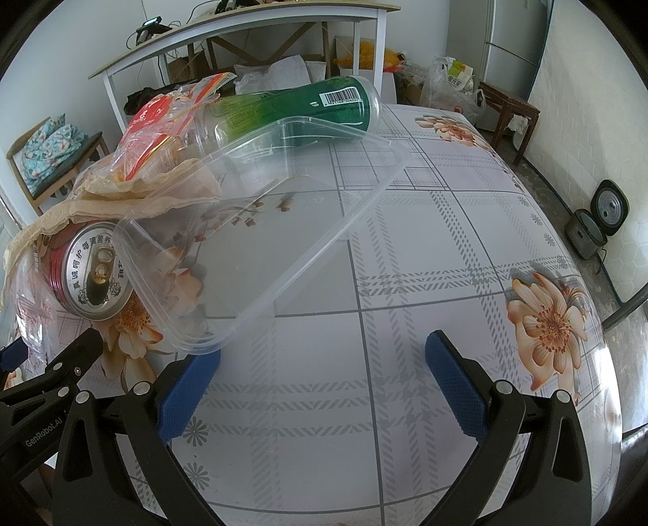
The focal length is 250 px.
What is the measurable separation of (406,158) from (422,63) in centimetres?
197.2

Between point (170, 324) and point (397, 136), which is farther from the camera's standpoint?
point (397, 136)

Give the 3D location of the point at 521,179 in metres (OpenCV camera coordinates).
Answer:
(1.175, -0.507, 1.056)

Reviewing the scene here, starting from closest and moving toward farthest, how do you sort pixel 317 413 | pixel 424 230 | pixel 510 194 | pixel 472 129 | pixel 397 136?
pixel 317 413
pixel 424 230
pixel 510 194
pixel 397 136
pixel 472 129

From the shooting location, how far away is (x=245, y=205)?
0.568 ft

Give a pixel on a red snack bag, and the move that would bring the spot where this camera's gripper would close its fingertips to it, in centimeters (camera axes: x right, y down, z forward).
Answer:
(161,117), offset (-12.0, -14.6, 0.2)

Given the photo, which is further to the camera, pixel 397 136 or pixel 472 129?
pixel 472 129

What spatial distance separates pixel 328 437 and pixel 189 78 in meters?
1.80

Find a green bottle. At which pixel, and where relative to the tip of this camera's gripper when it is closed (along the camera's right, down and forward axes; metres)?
[299,109], offset (-0.018, -0.156, 0.033)

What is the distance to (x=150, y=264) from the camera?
5.57 inches

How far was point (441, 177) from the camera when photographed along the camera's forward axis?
19.2cm

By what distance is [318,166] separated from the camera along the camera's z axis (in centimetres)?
20.0

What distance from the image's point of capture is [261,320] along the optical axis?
0.401 ft

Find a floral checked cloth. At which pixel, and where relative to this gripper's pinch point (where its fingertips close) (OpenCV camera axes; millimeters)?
(425, 251), offset (63, -45, 17)

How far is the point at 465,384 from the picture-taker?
0.210 feet

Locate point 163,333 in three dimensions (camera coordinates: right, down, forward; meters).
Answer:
(-0.087, 0.037, 0.112)

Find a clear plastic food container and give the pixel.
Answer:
(259, 239)

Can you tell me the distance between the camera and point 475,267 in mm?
138

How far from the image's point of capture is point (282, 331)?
11.9cm

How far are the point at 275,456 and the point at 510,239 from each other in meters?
0.20

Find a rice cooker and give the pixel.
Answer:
(595, 226)

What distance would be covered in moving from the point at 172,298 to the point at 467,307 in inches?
6.77
